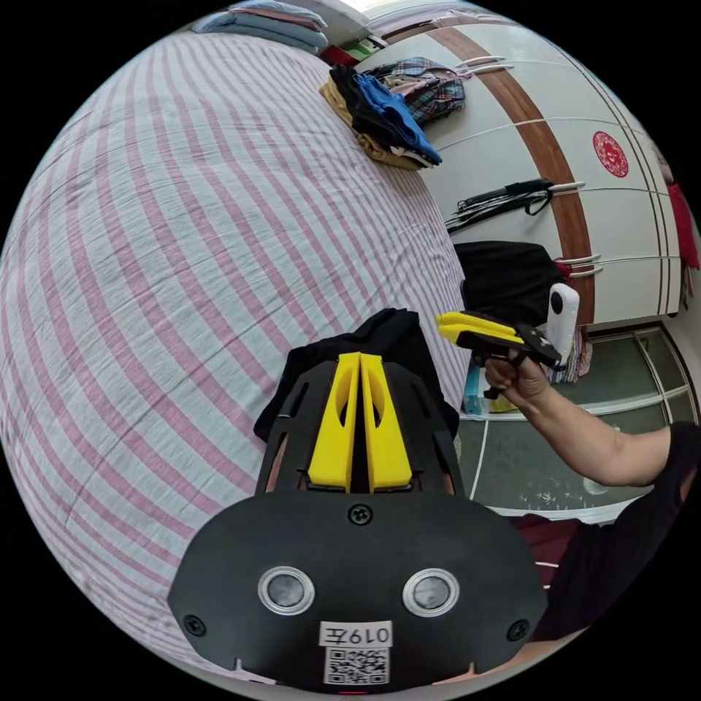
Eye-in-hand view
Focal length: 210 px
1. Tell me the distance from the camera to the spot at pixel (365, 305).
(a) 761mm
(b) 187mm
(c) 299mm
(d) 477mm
c
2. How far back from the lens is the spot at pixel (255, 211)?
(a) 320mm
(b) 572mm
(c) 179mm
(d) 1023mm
c
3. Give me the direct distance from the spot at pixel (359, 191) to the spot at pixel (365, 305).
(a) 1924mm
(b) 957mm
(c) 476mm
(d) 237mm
d
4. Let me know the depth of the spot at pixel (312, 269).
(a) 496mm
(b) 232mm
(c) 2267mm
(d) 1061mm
b
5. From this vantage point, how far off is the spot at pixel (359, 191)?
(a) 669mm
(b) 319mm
b
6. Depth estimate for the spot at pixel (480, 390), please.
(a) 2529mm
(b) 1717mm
b
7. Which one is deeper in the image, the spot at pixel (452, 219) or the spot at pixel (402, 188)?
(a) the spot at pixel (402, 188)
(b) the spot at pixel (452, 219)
b
